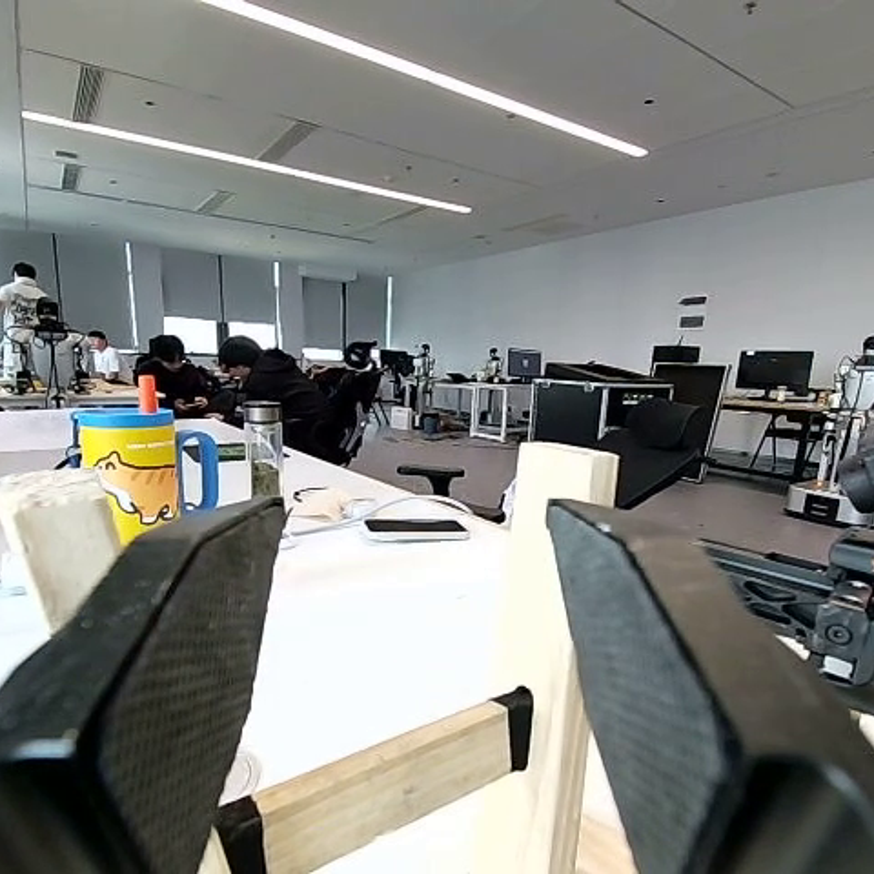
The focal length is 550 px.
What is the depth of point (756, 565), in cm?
23.1
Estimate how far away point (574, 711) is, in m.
0.194
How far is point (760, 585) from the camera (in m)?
0.227
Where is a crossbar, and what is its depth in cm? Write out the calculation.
Pixel: (377, 787)
Edge pixels: (367, 751), (398, 827)
Size in pixels = sqrt((398 - 367)^2 + (827 - 751)^2) = 82 px
Physical size ≈ 2.6 cm
Depth = focal length * physical size / size in pixels = 550 * 2.6 / 82 = 17.4 cm
